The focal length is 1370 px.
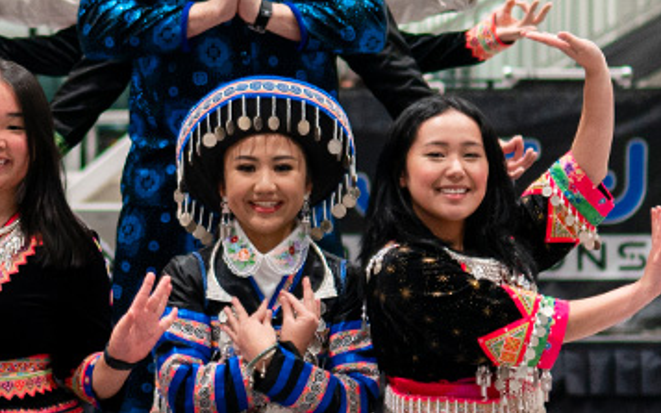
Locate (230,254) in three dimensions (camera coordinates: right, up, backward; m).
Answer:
(-0.17, -0.08, -2.27)

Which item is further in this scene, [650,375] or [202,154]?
[650,375]

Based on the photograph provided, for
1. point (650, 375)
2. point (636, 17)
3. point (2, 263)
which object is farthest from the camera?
point (636, 17)

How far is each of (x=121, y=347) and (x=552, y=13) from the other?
10.1m

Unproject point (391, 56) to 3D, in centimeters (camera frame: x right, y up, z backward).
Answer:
(13, 32, -293)

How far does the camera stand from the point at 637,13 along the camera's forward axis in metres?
12.0

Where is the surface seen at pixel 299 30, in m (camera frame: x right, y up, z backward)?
(-0.06, 0.31, -2.43)

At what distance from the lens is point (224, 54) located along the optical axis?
250 centimetres

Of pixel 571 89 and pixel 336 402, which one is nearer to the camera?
pixel 336 402

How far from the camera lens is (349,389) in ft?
7.23

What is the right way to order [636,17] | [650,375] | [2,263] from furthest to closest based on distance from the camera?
[636,17] > [650,375] > [2,263]

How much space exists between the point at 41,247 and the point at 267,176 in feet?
1.31

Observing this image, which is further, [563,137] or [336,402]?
[563,137]

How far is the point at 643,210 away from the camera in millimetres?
5403

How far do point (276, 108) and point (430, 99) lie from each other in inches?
10.1

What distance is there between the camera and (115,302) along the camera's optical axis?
104 inches

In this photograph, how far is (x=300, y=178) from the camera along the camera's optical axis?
228 centimetres

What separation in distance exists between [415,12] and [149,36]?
1.11 m

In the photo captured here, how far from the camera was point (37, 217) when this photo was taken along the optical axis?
2.08 m

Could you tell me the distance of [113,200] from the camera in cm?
726

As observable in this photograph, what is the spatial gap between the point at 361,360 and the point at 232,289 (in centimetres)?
24

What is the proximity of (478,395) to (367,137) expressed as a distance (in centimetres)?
323

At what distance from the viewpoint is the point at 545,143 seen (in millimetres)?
5300
